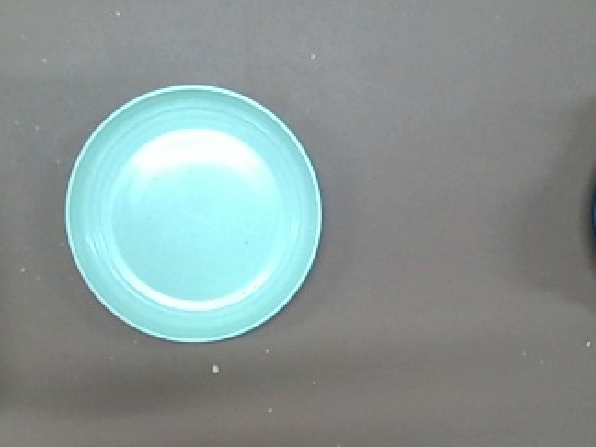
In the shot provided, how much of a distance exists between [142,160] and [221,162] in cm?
6.3

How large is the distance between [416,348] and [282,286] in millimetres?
128

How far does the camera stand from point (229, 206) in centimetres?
57.3

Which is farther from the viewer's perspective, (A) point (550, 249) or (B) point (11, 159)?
(A) point (550, 249)

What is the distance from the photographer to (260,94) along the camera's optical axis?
1.900 ft

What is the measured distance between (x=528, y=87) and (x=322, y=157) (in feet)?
0.566

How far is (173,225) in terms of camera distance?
0.571 m

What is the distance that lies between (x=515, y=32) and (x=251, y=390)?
357 mm

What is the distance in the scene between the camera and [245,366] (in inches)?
23.12

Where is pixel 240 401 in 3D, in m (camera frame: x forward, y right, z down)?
(0.588, -0.049, 0.151)

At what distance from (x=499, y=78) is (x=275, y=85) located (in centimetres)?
17.8

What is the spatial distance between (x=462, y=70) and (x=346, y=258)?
6.83 inches

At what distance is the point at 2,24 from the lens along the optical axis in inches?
22.08

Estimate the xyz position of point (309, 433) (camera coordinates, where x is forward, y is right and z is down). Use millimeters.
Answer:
(594, 10, 179)

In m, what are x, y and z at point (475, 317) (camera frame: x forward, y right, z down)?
(0.601, 0.147, 0.079)

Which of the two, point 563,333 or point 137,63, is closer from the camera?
point 137,63

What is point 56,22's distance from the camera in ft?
1.851

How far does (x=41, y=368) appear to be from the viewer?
22.59 inches

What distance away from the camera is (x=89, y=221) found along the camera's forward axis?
557mm

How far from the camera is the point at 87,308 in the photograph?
57.5cm

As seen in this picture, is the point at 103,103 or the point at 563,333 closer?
the point at 103,103
